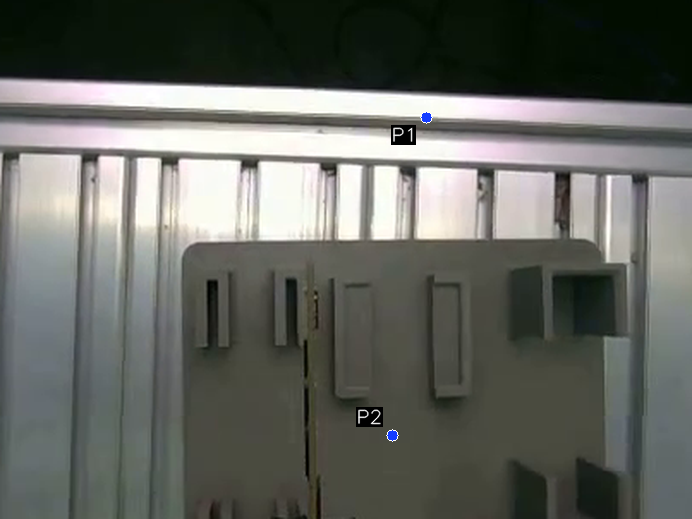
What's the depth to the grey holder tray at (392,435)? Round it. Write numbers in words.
thirty-three centimetres
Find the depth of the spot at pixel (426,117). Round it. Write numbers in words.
thirty-five centimetres
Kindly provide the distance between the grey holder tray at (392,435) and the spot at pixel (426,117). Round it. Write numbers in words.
sixteen centimetres
